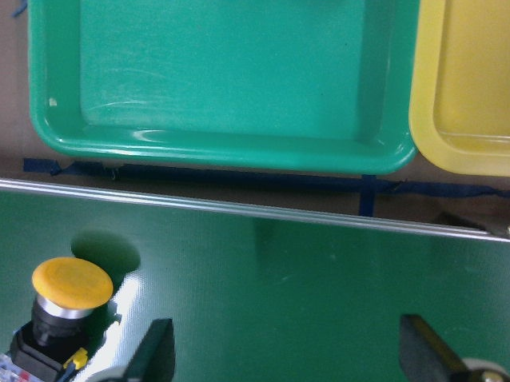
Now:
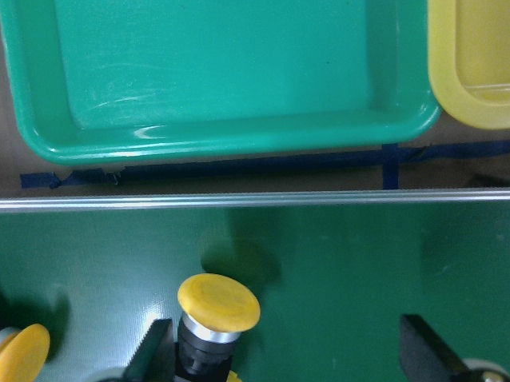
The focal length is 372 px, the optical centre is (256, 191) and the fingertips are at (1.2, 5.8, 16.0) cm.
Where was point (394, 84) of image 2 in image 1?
[379, 122]
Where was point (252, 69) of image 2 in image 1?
[253, 90]
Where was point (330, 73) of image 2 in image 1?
[323, 104]
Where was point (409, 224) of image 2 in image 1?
[385, 249]
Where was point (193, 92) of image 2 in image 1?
[195, 104]
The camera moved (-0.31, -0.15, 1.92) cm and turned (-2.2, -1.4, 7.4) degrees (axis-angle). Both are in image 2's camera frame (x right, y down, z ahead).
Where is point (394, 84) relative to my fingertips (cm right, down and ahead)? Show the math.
Match in image 1: (379, 122)
Lens distortion: small
Corrected for the turn = (379, 122) rotated by (2.2, 1.4, -7.4) degrees = (379, 90)
Shift in x = 379 - 394 = -15 px
Pixels from centre = 379 - 256 = 123 px
Depth = (focal length * move right - pixels from centre * move ahead) / shift = (372 * (-0.31) - 123 * 1.92) / (-15) = (-115.32 - 236.16) / (-15) = -351.48 / (-15) = 23.4 cm
Right of the camera = (x - centre x) * depth / focal length = (394 - 256) * 23.4 / 372 = 8.7 cm
Down from the camera = (y - centre y) * depth / focal length = (84 - 191) * 23.4 / 372 = -6.7 cm
From the fingertips = (right, down, depth) - fingertips = (8.7, -6.7, 23.4) - (1.2, 5.8, 16.0) = (7.5, -12.5, 7.4) cm
Between the fingers? no
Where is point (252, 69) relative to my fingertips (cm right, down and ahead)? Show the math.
Match in image 1: (253, 90)
Lens distortion: small
Corrected for the turn = (253, 90) rotated by (2.2, 1.4, -7.4) degrees = (248, 75)
Shift in y = 75 - 69 = 6 px, too small to triangulate
Depth ~ 23.2 cm
Right of the camera = (x - centre x) * depth / focal length = (252 - 256) * 23.2 / 372 = -0.2 cm
Down from the camera = (y - centre y) * depth / focal length = (69 - 191) * 23.2 / 372 = -7.6 cm
From the fingertips = (right, down, depth) - fingertips = (-0.2, -7.6, 23.2) - (1.2, 5.8, 16.0) = (-1.4, -13.4, 7.2) cm
Between the fingers? no
